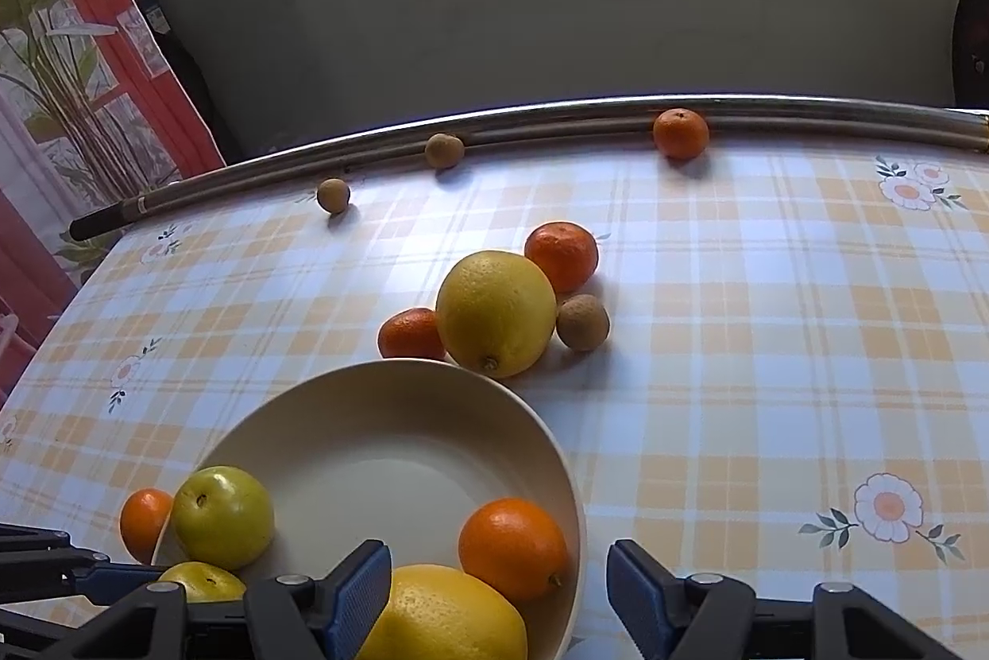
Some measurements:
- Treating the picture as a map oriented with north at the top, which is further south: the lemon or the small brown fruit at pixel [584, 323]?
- The lemon
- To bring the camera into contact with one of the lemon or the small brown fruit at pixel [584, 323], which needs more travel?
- The small brown fruit
